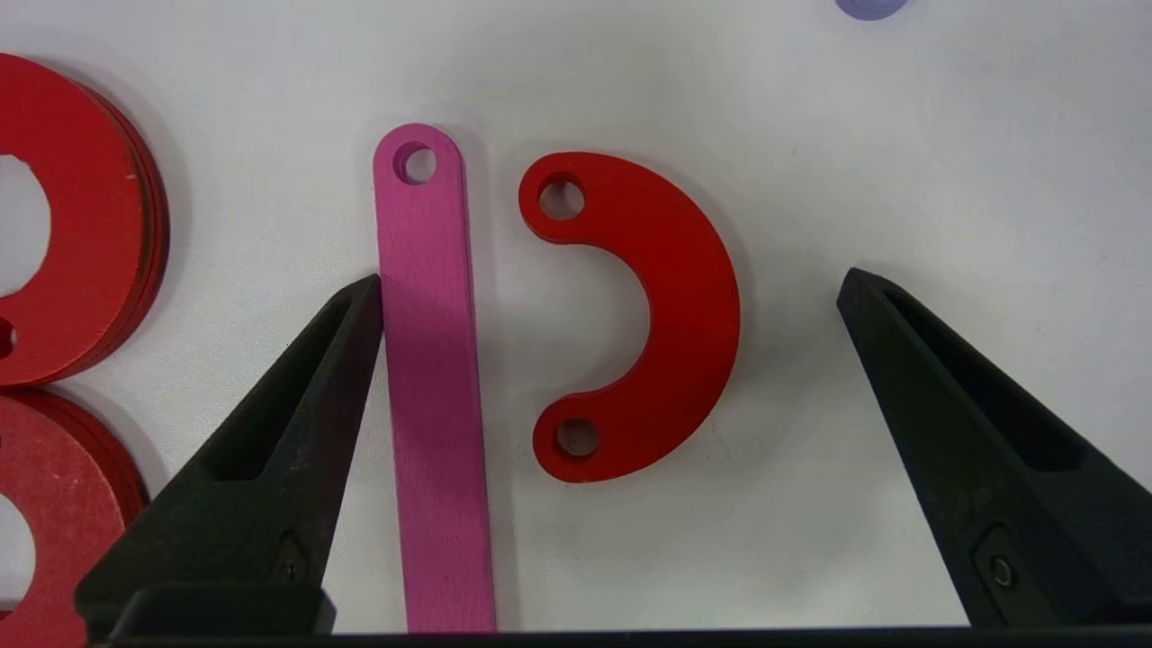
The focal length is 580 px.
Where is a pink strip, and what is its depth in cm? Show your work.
Pixel: (433, 386)
Edge pixels: (388, 382), (477, 375)
Span in pixels = sqrt((477 - 388)^2 + (382 - 375)^2) = 89 px
Physical span ≈ 2.0 cm
Depth = focal length * physical span / span in pixels = 580 * 2.0 / 89 = 13.0 cm
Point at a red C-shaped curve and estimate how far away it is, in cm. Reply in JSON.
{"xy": [662, 311], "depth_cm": 12.1}
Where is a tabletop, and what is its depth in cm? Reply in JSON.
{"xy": [901, 134], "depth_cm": 12.9}
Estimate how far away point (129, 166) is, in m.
0.123
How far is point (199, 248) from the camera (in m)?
0.131
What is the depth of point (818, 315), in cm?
12.8
